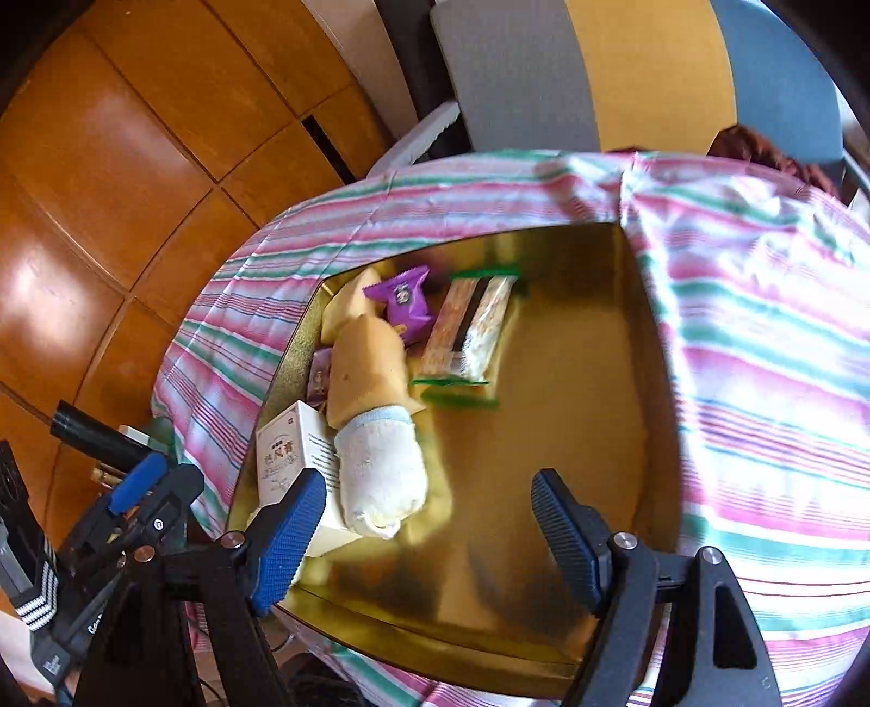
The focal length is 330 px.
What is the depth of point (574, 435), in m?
0.191
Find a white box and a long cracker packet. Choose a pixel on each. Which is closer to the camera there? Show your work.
White box: at (297, 440), depth: about 20.8 cm
Long cracker packet: at (466, 330), depth: about 23.2 cm
Depths: 20.8 < 23.2
Answer: white box
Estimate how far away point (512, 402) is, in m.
0.219
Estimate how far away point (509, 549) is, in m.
0.175
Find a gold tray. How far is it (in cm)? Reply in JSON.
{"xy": [463, 600], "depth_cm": 16.8}
